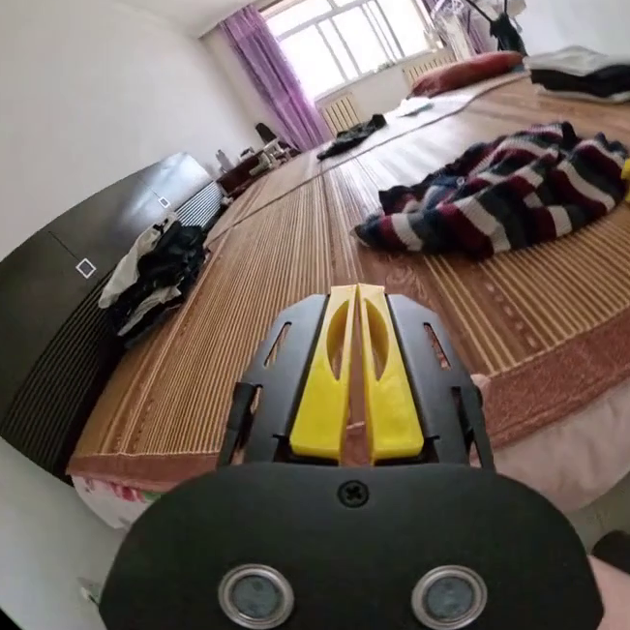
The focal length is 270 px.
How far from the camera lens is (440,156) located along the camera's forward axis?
28.73 inches

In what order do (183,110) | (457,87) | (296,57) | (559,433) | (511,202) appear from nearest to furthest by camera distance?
1. (559,433)
2. (511,202)
3. (457,87)
4. (183,110)
5. (296,57)

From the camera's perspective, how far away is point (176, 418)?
55.7 centimetres

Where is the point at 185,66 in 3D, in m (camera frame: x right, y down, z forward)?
(-2.067, -3.517, 2.719)

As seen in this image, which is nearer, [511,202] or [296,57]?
[511,202]

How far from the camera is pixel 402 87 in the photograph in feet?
12.470

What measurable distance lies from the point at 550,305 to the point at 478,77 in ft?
6.423

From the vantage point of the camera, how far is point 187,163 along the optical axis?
2395mm

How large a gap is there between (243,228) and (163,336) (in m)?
0.671

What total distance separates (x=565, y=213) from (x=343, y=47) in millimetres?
5778

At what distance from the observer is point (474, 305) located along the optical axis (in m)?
0.338

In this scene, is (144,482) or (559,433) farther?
(144,482)

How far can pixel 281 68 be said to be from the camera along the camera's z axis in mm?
3696

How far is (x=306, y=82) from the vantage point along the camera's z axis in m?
4.044

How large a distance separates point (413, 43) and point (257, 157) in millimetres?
4073

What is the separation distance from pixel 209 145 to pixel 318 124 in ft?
8.115

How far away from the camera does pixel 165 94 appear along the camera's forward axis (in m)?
2.280

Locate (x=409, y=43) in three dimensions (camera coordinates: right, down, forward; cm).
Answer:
(161.0, -503.4, 324.9)

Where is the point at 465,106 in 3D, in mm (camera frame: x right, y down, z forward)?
(708, -997, 935)

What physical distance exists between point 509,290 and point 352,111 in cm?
550.3

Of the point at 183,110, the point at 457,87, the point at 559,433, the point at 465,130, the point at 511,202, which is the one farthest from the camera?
the point at 183,110

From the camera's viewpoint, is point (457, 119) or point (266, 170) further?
point (266, 170)

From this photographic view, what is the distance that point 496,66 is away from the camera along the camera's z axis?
3.568ft
